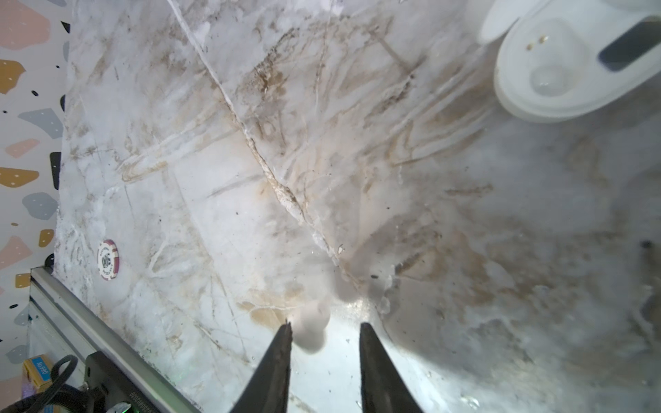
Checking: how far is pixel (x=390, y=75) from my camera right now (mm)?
Pixel (x=390, y=75) sits about 121 mm away.
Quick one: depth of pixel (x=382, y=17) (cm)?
I'd say 12.3 cm.
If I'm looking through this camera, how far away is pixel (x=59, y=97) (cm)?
34.2 cm, roughly.
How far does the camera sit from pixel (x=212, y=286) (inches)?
7.1 in or so.
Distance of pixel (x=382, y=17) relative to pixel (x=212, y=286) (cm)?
Estimated: 20.1 cm.
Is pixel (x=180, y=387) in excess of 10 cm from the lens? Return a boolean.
true
